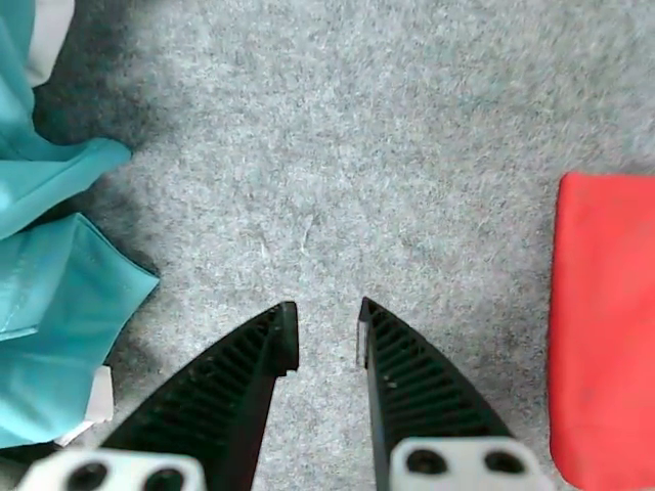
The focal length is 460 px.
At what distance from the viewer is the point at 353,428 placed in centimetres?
24.2

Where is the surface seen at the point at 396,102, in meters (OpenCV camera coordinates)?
(0.035, -0.058, 0.198)

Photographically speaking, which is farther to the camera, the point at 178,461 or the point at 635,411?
the point at 635,411

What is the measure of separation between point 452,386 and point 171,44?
17.1 centimetres

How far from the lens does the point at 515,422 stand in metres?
0.242

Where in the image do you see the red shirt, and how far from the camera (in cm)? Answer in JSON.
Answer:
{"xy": [610, 338], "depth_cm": 21.6}

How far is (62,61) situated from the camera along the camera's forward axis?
194 mm

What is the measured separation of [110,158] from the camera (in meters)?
0.187

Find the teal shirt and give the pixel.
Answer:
(50, 307)

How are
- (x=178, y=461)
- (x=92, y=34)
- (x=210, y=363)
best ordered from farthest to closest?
(x=92, y=34) > (x=210, y=363) > (x=178, y=461)

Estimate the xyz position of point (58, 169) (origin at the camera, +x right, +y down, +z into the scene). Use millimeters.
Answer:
(-88, -24, 160)

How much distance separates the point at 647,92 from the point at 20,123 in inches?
9.82

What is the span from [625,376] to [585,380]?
1.7cm

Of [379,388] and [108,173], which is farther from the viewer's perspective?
[108,173]

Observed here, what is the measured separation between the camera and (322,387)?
0.771 ft

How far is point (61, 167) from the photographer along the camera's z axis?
0.529ft

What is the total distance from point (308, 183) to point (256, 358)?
111 millimetres

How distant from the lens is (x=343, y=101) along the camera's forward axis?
198 millimetres

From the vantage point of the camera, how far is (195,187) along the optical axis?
0.678 feet
